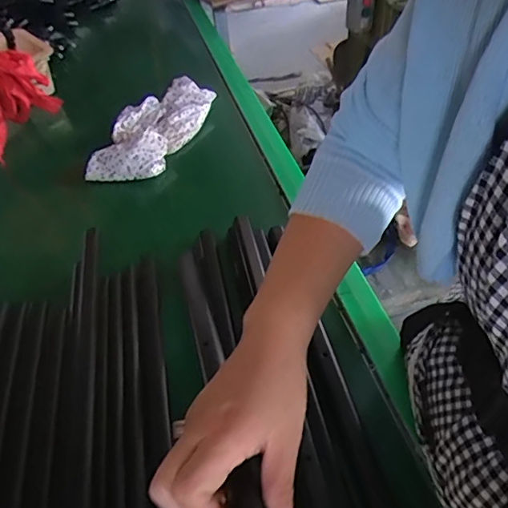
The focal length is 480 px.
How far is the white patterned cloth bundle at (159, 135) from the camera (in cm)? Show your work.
Endpoints: (186, 76), (91, 181)
True span ≈ 24.1 cm
Apparent span = √((186 - 91)² + (181 - 76)²) = 142 px
Distance from the camera = focal length × true span / apparent span = 480 × 24.1 / 142 = 81.5 cm
